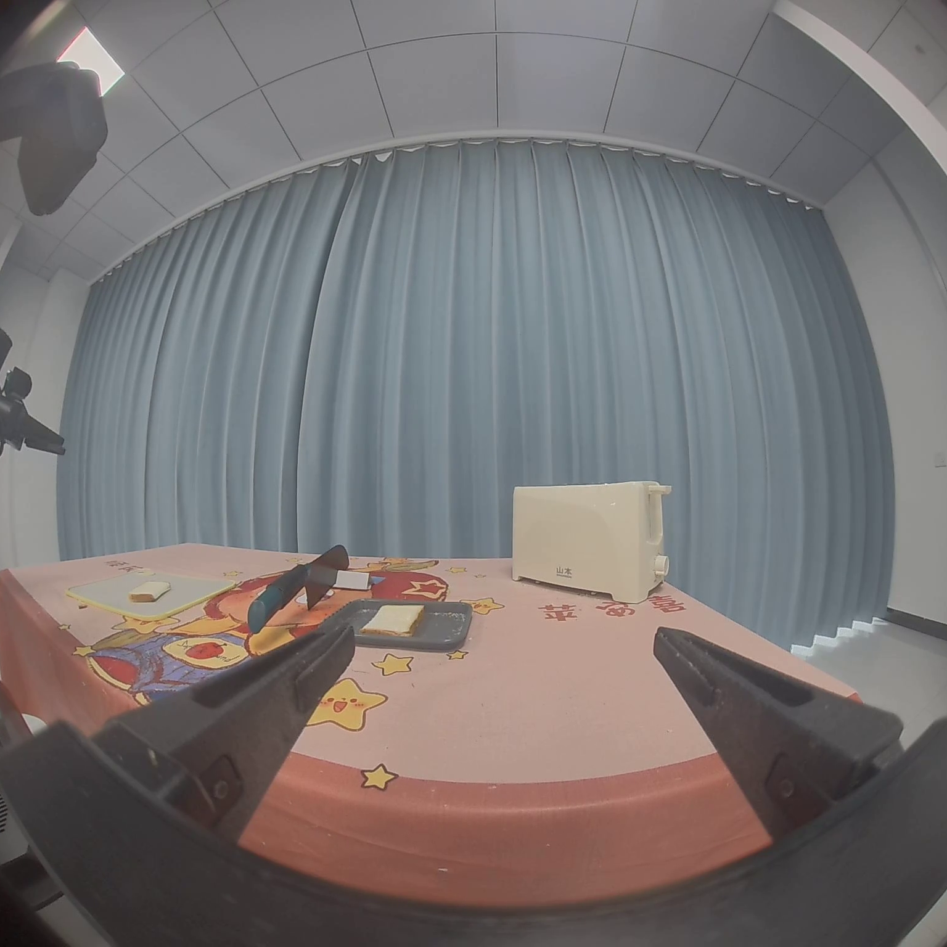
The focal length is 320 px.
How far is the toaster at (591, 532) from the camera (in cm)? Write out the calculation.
Actual size ≈ 15.0 cm
Edge pixels: (590, 590), (592, 484)
Size in pixels = sqrt((592 - 590)^2 + (590 - 484)^2) = 106 px
Depth = focal length * actual size / size in pixels = 320 * 15.0 / 106 = 45.3 cm
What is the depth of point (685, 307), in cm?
126.3
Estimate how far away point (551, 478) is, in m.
1.20
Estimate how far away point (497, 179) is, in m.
1.30
